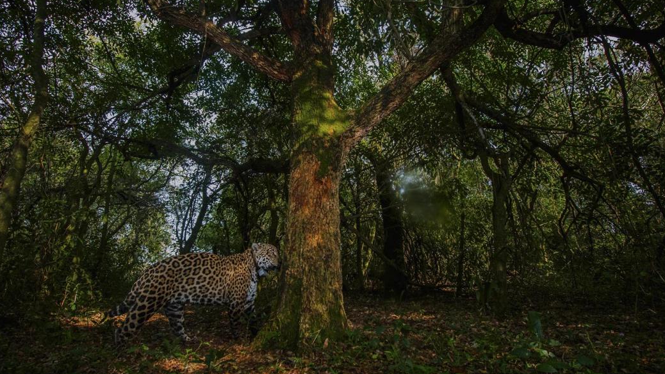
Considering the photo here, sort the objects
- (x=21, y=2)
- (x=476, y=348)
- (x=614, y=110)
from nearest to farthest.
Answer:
(x=476, y=348)
(x=21, y=2)
(x=614, y=110)

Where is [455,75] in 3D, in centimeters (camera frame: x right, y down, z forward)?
(291, -265, 970)

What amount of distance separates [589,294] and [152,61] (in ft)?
37.3

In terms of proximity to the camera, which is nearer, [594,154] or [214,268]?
[214,268]

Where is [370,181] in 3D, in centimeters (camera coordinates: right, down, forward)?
(94, -14, 1022)

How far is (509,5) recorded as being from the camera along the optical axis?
700 cm

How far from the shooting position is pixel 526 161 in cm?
833

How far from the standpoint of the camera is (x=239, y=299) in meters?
6.59

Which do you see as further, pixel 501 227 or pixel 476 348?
pixel 501 227

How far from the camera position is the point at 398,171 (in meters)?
9.51

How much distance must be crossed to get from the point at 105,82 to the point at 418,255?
825 centimetres

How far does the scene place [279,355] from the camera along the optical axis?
183 inches

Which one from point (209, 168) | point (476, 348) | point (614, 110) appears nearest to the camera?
point (476, 348)

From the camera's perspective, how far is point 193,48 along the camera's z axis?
9.53 metres

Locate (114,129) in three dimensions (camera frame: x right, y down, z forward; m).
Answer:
(-4.65, -1.24, 8.51)

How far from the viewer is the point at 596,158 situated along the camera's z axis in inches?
312

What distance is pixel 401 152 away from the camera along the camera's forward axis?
9028 mm

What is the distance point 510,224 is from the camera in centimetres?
817

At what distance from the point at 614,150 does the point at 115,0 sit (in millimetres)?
9356

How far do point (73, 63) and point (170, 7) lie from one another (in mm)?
3772

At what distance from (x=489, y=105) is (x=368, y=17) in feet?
10.7

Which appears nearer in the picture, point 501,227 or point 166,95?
point 501,227

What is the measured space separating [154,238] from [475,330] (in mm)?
13582
